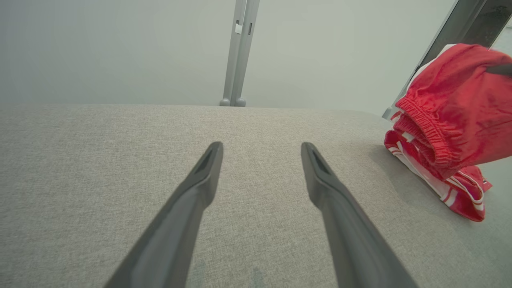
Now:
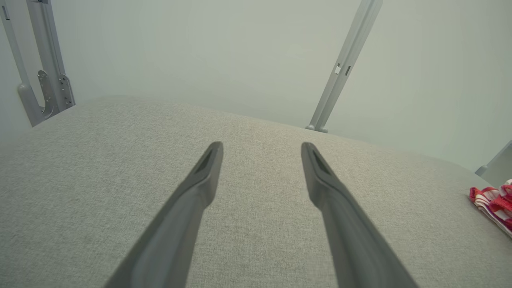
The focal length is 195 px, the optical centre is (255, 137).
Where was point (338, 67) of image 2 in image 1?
[238, 25]
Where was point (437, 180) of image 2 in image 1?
[349, 135]
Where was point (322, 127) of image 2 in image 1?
[238, 99]
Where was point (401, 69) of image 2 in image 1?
[304, 21]
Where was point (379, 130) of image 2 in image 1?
[296, 91]
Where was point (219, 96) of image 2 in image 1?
[93, 81]
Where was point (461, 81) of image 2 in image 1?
[362, 30]
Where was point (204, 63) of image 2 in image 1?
[52, 38]
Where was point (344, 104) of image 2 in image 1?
[255, 68]
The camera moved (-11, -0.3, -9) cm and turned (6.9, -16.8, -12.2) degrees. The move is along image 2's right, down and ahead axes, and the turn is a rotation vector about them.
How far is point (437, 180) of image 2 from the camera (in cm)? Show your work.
In image 1: (349, 135)
Lens distortion: too large to triangulate
Depth by eye ≈ 41.6 cm
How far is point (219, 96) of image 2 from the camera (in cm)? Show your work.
In image 1: (93, 81)
Lens distortion: too large to triangulate
Depth by eye ≈ 75.6 cm
